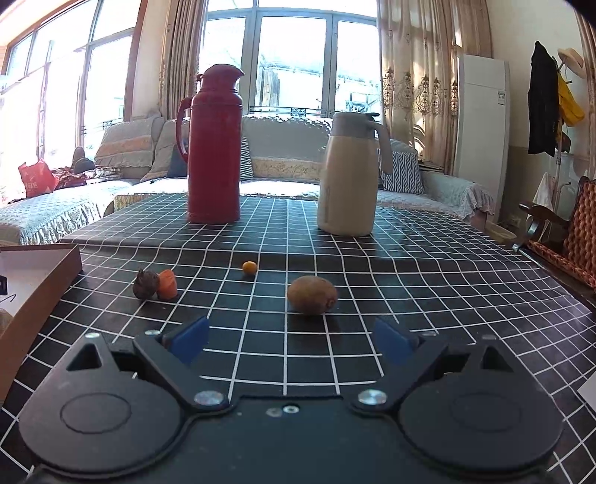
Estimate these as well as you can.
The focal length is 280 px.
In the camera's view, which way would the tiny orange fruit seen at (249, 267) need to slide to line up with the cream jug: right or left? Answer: Right.
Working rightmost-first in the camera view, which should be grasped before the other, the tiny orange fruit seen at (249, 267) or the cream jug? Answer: The cream jug.
